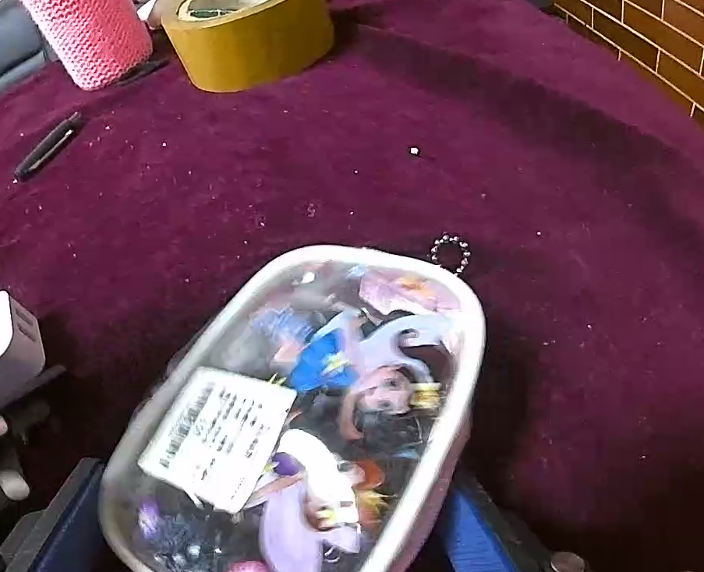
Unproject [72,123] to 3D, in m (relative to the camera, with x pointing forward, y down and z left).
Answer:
(0.294, -0.126, 0.197)

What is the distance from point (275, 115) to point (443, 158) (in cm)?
9.8

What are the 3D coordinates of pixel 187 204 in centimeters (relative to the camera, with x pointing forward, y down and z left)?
(21.0, -3.9, 7.4)

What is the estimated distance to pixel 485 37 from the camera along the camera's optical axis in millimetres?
252

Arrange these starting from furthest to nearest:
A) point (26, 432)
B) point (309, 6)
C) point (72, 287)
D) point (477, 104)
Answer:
point (309, 6)
point (477, 104)
point (72, 287)
point (26, 432)

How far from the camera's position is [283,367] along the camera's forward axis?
97 mm

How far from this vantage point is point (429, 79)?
0.780ft

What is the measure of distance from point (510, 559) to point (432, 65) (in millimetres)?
243

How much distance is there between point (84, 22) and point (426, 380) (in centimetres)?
37.3

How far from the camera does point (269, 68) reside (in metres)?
0.264

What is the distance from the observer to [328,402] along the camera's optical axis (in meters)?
0.091

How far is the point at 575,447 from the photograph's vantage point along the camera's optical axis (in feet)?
0.384

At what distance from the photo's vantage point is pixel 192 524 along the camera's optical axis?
0.079 meters

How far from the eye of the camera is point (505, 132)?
0.660 feet

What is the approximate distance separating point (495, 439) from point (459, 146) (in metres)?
0.129

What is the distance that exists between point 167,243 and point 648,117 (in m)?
0.234

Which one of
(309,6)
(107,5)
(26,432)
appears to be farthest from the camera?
(107,5)

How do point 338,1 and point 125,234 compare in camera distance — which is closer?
point 125,234

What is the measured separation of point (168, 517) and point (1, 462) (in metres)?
0.060

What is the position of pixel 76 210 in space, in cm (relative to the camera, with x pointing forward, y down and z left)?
(22.9, -4.5, 14.9)

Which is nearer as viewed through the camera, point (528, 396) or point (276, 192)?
point (528, 396)

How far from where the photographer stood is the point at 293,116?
0.784 ft
